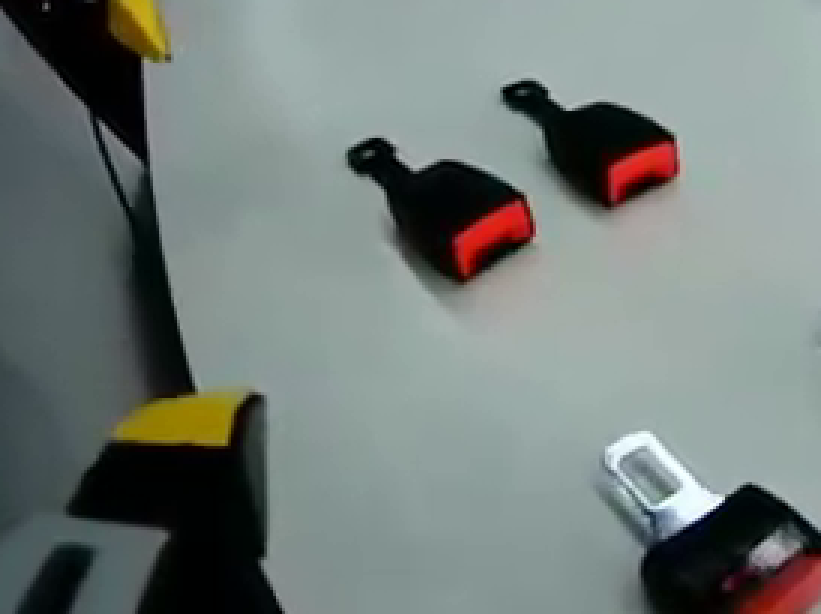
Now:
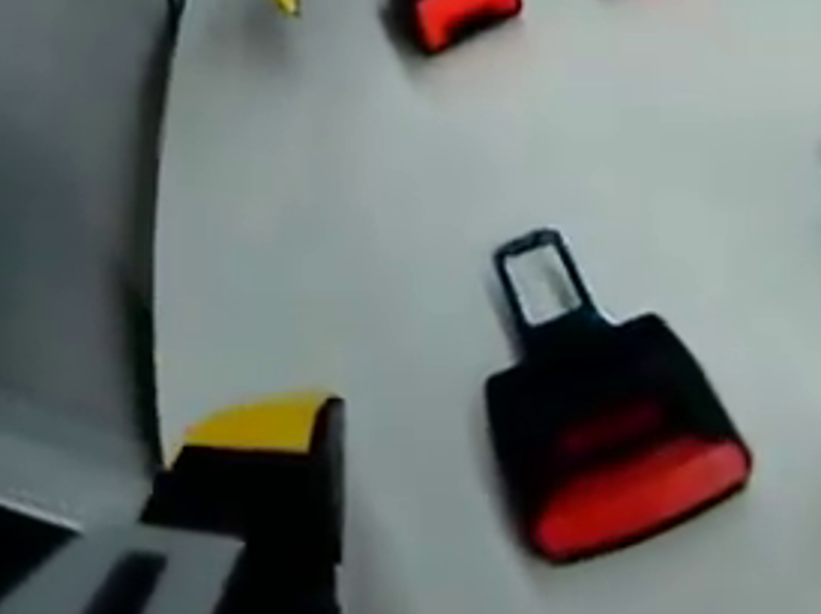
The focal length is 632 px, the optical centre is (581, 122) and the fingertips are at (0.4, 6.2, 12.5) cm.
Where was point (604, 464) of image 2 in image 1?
[755, 587]
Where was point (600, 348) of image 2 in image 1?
[721, 513]
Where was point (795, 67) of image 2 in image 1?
[774, 265]
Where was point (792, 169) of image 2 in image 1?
[793, 356]
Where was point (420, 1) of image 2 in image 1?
[454, 236]
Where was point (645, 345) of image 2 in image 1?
[754, 503]
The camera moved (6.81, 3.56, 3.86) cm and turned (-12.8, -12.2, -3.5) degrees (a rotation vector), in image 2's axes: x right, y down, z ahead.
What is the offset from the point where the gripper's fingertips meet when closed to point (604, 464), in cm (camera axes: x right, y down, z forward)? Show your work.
Match in image 1: (755, 587)
Lens distortion: too large to triangulate
Estimated depth: about 11.2 cm
Right of the camera: about 0.5 cm
Down from the camera: about 6.8 cm
From the fingertips = (right, down, depth) - fingertips = (0.5, 6.8, 11.2) - (0.4, 6.2, 12.5) = (0.1, 0.6, -1.3) cm
Between the fingers? yes
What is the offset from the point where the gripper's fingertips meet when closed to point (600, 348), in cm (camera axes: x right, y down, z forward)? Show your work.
Match in image 1: (721, 513)
Lens distortion: too large to triangulate
Estimated depth: about 13.4 cm
Right of the camera: about 0.4 cm
Down from the camera: about 5.0 cm
From the fingertips = (right, down, depth) - fingertips = (0.4, 5.0, 13.4) - (0.4, 6.2, 12.5) = (0.0, -1.2, 0.9) cm
Between the fingers? maybe
